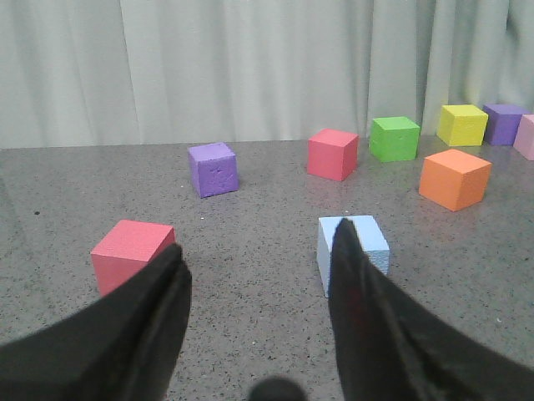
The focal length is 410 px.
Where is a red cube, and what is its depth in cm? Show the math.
Location: (332, 149)
Endpoints: (308, 152), (356, 157)
Apparent span = sqrt((356 - 308)**2 + (157 - 152)**2) = 48 px
Actual span ~ 7.8 cm
Distance = focal length * actual span / apparent span = 410 * 7.8 / 48 = 66.6 cm
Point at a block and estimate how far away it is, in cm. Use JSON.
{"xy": [132, 242], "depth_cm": 41.1}
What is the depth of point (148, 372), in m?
0.086
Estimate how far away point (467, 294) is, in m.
0.423
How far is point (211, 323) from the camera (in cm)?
39.6
